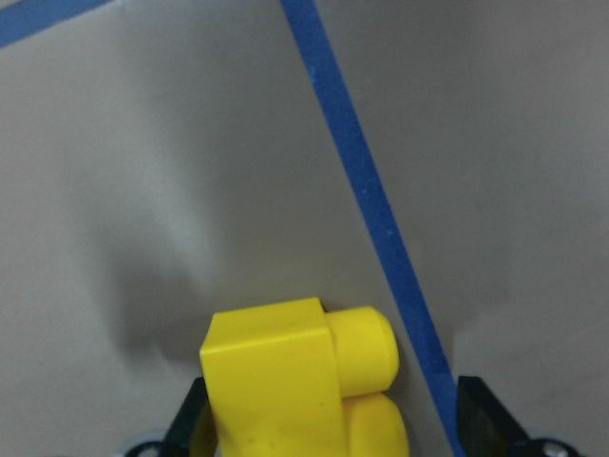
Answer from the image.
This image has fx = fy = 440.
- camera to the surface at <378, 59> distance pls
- About 15 cm
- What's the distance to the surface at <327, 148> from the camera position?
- About 15 cm
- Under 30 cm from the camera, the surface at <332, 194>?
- Yes
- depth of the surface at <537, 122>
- About 15 cm
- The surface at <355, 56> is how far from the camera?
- About 14 cm
